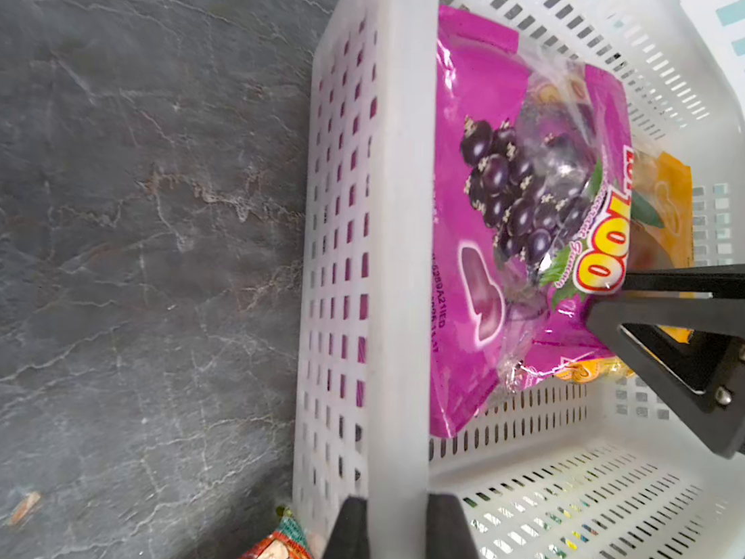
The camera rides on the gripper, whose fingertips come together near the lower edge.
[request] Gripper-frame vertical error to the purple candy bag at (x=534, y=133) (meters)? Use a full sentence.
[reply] In the tool frame, the vertical correction needed to align with the purple candy bag at (x=534, y=133) is 0.054m up.
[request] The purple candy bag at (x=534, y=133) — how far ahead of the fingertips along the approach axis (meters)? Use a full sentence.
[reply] The remaining forward travel before the fingers are even with the purple candy bag at (x=534, y=133) is 0.111m.
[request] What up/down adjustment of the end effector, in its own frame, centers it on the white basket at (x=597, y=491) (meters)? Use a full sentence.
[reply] For the arm to point straight at the white basket at (x=597, y=491), its up/down shift in the gripper's own frame is 0.136m down.
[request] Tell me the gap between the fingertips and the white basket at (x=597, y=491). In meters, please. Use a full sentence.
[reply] Right now, the white basket at (x=597, y=491) is 0.214m from the gripper tips.
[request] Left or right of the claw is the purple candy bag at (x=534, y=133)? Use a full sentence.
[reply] The purple candy bag at (x=534, y=133) lies to the gripper's right.
